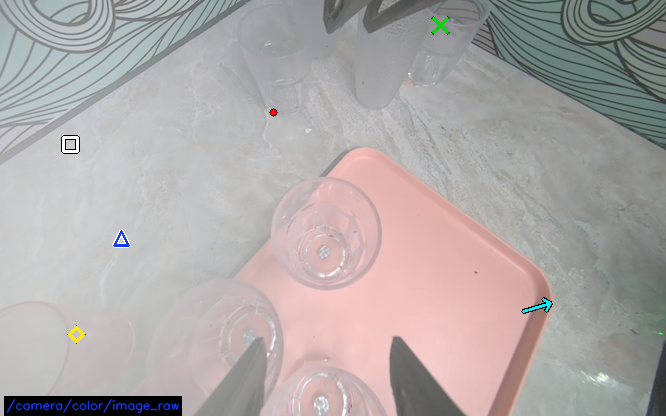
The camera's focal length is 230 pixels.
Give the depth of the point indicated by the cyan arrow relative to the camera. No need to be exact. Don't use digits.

Twenty-four centimetres.

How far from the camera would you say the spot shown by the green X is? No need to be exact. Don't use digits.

Twenty-eight centimetres.

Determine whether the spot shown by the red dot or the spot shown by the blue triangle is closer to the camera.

The spot shown by the blue triangle.

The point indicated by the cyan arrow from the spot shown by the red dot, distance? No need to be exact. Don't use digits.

Thirty-nine centimetres.

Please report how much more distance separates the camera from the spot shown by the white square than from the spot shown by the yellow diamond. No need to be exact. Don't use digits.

Fourteen centimetres.

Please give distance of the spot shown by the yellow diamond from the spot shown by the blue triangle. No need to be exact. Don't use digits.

Twelve centimetres.

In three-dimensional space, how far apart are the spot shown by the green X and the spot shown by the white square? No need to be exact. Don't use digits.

Forty-eight centimetres.

